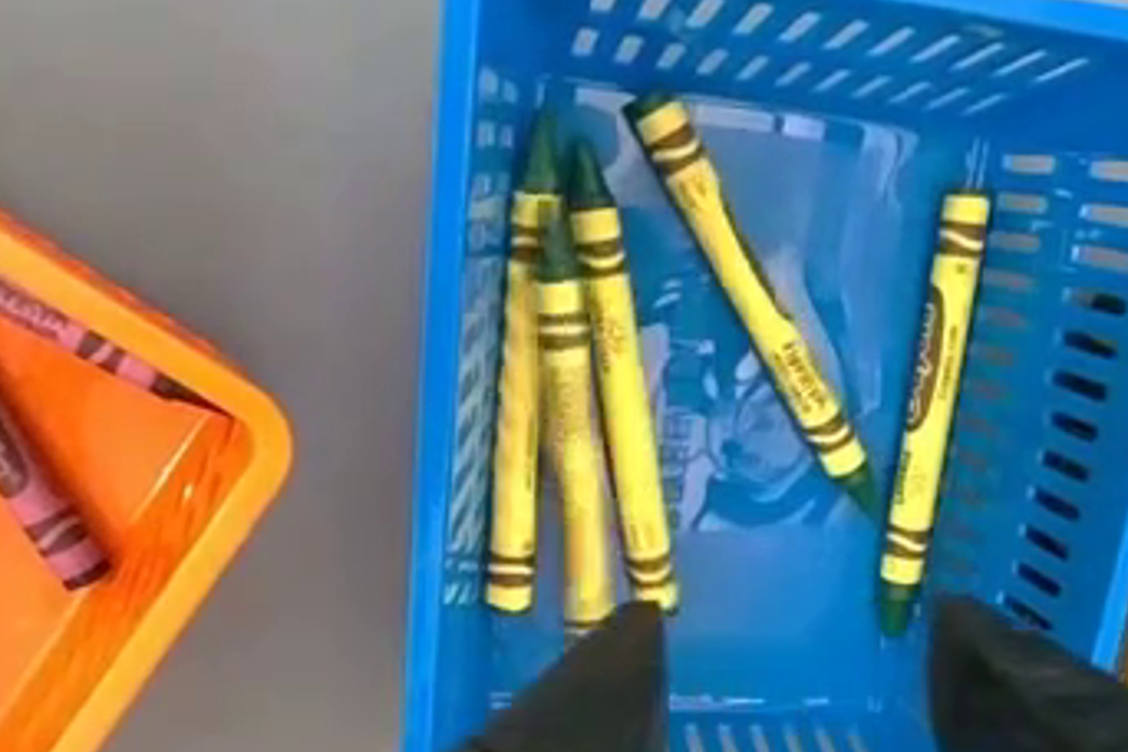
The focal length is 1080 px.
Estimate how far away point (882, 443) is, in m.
0.216
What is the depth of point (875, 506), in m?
0.219
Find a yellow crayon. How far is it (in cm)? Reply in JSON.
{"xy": [664, 123], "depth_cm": 18.5}
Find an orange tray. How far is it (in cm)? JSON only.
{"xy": [163, 450], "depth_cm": 18.9}
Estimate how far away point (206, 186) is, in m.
0.180
